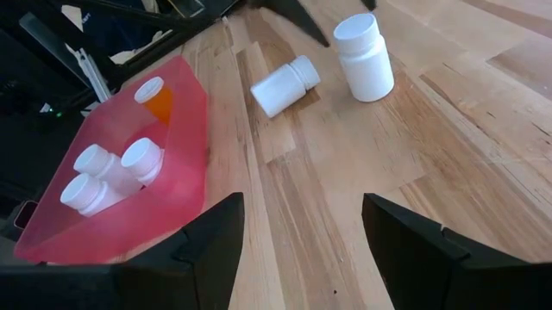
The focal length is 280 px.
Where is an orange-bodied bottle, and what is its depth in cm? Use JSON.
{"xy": [153, 95], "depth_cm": 36.6}
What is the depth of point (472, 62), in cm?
24.1
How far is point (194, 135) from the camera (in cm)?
32.9
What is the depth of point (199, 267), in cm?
6.3
